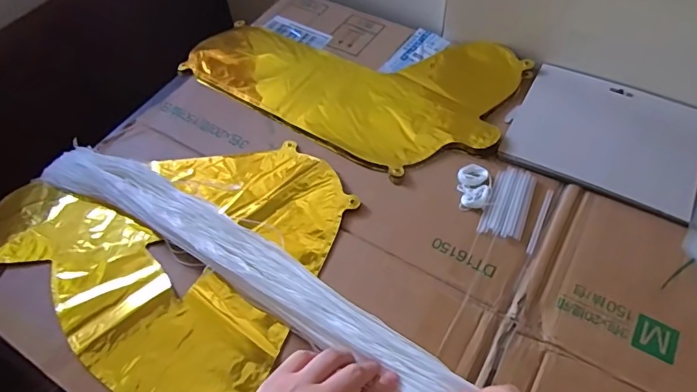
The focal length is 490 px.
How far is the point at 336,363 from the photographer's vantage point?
0.368 m

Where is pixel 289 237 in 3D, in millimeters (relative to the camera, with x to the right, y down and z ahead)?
(-58, 41, 485)

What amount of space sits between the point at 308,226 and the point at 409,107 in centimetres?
19.3

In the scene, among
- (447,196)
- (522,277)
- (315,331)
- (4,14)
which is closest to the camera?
(315,331)

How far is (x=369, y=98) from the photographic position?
0.588 meters

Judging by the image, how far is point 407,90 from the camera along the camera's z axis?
1.935 ft

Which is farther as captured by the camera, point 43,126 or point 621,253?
point 43,126

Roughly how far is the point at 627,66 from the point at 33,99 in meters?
0.946

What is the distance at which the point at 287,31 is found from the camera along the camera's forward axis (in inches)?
27.08

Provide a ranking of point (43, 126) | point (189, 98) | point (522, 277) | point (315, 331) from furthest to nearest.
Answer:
point (43, 126), point (189, 98), point (522, 277), point (315, 331)

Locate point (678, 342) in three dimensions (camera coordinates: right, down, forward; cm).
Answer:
(28.0, 12.4, 41.4)

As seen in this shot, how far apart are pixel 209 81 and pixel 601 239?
0.496 m

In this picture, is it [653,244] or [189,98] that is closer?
[653,244]

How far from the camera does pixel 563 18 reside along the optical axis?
0.653 metres

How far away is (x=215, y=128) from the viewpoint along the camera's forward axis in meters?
0.581

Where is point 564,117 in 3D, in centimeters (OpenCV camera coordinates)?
(24.7, -9.0, 55.8)

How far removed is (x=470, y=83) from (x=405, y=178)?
0.538 ft

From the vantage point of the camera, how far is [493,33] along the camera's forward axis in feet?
2.195

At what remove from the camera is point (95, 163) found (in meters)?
0.531

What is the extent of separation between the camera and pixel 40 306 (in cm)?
46.3

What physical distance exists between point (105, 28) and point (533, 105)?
2.489 feet

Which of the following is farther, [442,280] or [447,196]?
[447,196]

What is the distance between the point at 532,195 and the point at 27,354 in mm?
498
